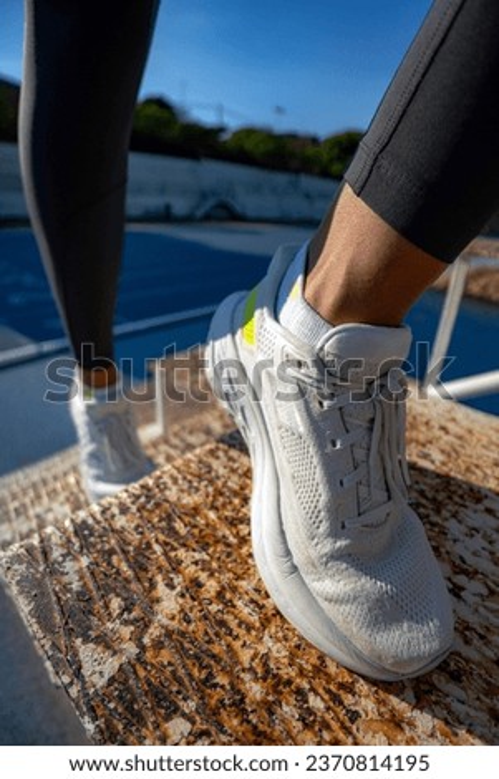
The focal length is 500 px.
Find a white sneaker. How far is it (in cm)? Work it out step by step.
Location: (332, 483)
Endpoints: (266, 277), (398, 678)
Size in the image = sqrt((398 - 266)^2 + (678 - 277)^2) = 422 px
Actual size: about 24.0 cm
Distance = focal length * actual size / size in the image = 500 * 24.0 / 422 = 28.4 cm
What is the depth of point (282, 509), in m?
0.30
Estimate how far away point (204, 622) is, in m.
0.29
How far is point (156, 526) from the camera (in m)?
0.35
